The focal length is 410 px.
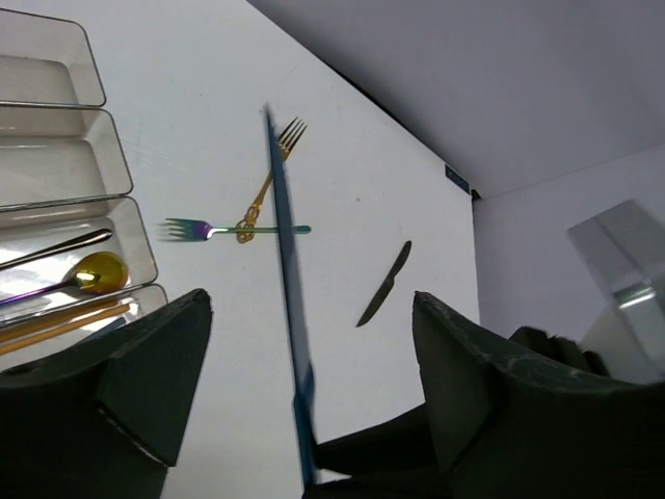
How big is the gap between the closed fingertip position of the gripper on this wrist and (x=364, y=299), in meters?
0.478

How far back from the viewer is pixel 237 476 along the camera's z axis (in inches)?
16.60

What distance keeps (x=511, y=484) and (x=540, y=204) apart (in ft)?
3.153

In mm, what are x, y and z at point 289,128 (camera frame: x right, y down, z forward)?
(-51, -181, 590)

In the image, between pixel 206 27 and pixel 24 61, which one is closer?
pixel 24 61

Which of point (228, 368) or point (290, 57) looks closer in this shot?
point (228, 368)

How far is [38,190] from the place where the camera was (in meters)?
0.354

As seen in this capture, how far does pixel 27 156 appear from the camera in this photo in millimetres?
354

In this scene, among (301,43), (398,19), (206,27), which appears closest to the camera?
(206,27)

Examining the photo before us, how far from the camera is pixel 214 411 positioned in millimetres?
420

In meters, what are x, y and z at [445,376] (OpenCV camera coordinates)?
(0.031, 0.032, 0.106)

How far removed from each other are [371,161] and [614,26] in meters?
0.397

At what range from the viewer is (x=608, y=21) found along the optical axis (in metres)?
0.577

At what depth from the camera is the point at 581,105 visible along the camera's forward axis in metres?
0.719

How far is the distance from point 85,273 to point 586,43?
0.739m

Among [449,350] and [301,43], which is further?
[301,43]

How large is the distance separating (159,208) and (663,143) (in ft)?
2.958

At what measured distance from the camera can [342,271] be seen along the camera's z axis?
600mm

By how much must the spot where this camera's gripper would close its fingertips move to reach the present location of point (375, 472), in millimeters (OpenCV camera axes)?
(28, 81, 32)

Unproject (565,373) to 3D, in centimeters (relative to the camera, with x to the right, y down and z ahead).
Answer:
(4.5, 2.2, 7.5)

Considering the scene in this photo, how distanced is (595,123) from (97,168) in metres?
0.823

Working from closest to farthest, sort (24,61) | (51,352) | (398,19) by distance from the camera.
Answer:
1. (51,352)
2. (24,61)
3. (398,19)

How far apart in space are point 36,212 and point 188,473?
0.905 feet

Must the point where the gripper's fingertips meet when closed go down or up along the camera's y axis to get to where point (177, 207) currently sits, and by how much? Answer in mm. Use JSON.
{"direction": "up", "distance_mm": 67}

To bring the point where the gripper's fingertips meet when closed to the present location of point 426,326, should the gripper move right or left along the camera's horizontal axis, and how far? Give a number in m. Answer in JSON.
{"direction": "right", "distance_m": 0.037}

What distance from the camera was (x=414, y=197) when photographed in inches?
30.83

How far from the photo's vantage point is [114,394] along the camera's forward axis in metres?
0.083
